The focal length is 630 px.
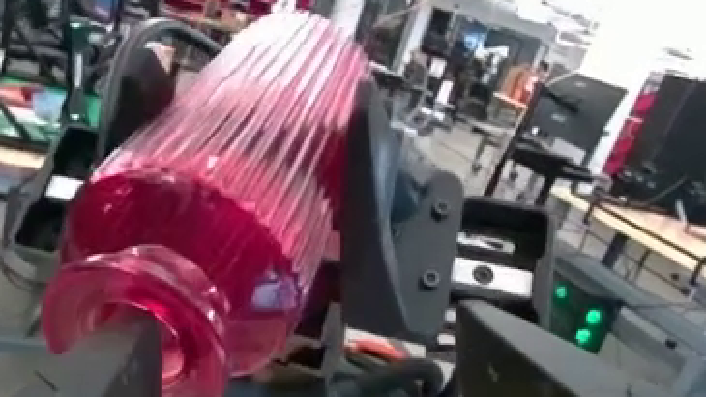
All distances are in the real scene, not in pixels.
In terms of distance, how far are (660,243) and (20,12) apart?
3114 mm

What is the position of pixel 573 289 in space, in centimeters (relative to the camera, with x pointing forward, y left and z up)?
(341.1, -111.3, -47.3)

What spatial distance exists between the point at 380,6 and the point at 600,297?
2.806m

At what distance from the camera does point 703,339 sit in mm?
3118

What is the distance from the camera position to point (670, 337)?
3358 millimetres

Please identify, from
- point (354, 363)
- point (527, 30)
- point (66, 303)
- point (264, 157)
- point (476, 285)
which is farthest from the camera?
point (527, 30)

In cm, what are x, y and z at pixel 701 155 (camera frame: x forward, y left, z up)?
(389.6, -193.7, 23.1)

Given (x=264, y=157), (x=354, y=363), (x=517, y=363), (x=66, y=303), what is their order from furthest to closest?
1. (x=354, y=363)
2. (x=264, y=157)
3. (x=66, y=303)
4. (x=517, y=363)

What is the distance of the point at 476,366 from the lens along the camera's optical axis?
9.7 centimetres

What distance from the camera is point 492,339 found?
0.301 feet

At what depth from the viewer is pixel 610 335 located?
3.525 metres

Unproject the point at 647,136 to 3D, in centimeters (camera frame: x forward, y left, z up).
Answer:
(403.8, -170.9, 35.7)

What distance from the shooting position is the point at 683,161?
12.822ft

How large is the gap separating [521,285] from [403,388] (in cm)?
156.0

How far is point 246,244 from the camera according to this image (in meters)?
0.126

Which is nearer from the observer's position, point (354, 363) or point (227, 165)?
point (227, 165)

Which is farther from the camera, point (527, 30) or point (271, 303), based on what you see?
point (527, 30)

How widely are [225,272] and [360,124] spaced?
55 millimetres

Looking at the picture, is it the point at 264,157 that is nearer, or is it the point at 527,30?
the point at 264,157

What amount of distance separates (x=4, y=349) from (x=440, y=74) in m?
3.868

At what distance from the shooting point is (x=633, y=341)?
3.455 m

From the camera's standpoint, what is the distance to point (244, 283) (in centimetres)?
12.6

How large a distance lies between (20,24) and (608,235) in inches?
127.82
